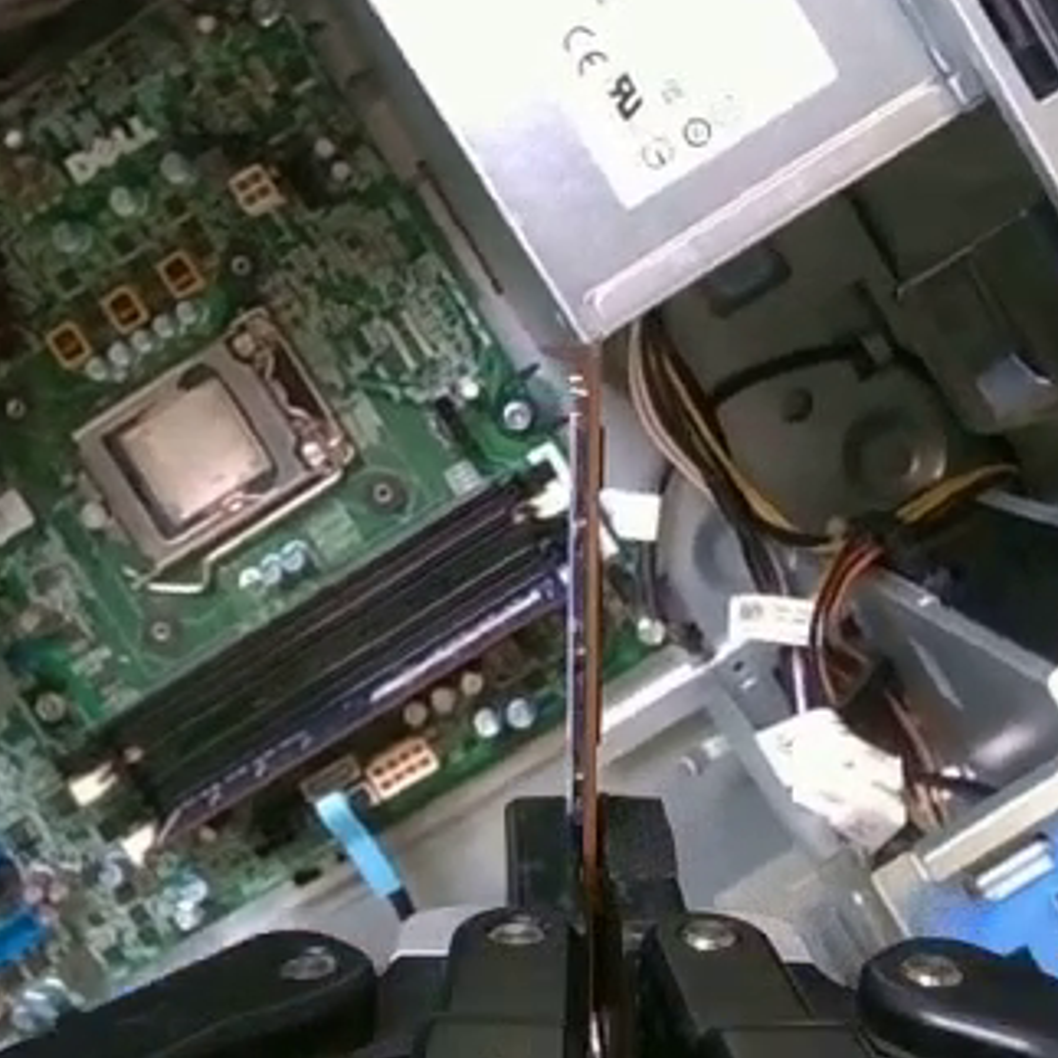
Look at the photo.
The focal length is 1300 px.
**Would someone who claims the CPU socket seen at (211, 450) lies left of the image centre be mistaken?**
no

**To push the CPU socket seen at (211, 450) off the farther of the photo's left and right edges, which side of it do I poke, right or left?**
left

